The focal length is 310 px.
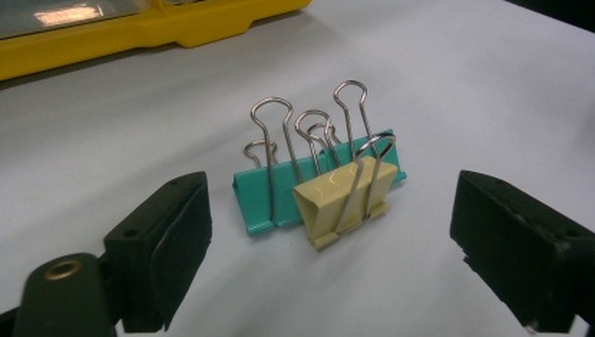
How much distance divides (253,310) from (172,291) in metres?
0.055

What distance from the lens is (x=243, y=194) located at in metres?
0.133

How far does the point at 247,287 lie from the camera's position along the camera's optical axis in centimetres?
12.4

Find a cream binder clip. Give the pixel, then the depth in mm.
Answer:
[343, 197], 126 mm

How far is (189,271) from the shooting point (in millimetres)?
80

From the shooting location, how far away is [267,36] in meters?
0.253

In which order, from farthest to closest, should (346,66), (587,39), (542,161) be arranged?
(587,39) > (346,66) > (542,161)

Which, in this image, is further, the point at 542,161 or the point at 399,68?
the point at 399,68

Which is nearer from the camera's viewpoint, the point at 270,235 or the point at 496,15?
the point at 270,235

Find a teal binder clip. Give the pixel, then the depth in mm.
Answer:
(287, 192), 139 mm

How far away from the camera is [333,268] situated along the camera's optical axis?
0.133m

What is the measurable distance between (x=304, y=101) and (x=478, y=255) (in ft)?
0.476

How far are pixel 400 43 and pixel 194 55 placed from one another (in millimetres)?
173

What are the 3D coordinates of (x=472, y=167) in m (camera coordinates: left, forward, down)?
(-0.103, 0.182, -0.001)

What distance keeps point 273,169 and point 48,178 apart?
4.19 inches

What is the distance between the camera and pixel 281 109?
19.6 centimetres

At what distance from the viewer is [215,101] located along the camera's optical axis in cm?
19.4

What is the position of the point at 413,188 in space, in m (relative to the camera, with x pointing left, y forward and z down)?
(-0.062, 0.166, 0.011)

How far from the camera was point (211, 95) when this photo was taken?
197 millimetres
